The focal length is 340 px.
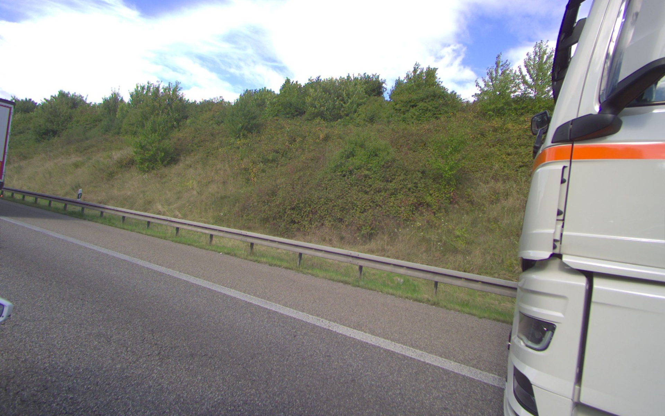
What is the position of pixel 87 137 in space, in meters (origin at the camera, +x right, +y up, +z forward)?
(-31.98, 10.02, 44.33)

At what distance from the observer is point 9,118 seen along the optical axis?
12038mm

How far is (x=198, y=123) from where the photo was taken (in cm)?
3500

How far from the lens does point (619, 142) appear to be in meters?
1.79

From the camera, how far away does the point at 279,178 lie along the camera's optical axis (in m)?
20.2

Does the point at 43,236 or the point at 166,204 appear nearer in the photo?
the point at 43,236

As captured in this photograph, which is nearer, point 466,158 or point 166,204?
point 466,158

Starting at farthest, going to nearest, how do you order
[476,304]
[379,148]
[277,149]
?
[277,149] → [379,148] → [476,304]

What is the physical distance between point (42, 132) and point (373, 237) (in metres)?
57.7

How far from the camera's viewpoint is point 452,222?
13538 mm

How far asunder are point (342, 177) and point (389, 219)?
3.48 meters

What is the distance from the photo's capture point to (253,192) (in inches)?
755

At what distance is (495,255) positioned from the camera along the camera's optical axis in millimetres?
11135

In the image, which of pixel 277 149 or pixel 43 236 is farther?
pixel 277 149

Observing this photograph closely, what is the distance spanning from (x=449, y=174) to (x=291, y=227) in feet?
23.0

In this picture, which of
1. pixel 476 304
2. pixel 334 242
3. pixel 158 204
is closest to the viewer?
pixel 476 304

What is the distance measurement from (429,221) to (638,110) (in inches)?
472

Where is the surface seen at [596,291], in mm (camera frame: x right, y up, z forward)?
(1379, -371, 1794)

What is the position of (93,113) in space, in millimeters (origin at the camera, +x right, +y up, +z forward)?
(-34986, 14462, 49713)

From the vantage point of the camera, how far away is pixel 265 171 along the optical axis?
21.8 m

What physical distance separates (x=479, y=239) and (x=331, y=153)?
35.5 feet

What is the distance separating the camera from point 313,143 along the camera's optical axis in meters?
21.0

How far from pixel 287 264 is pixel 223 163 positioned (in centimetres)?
1692
